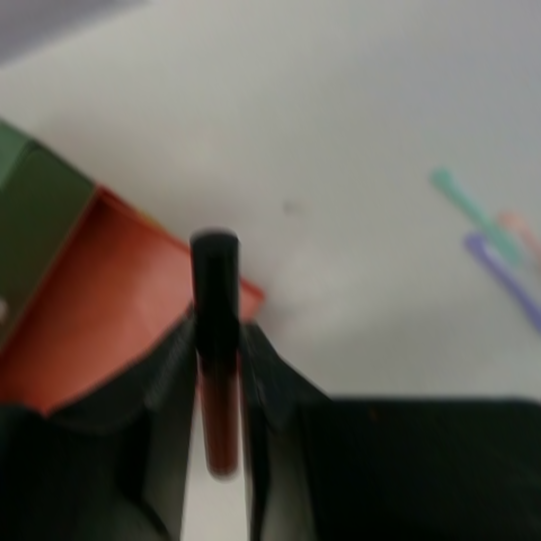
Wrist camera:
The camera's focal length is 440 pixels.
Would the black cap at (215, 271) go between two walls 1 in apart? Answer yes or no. Yes.
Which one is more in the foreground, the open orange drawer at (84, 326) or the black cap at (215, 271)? The black cap.
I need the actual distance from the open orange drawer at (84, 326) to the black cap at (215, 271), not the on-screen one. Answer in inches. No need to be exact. ~10 in.
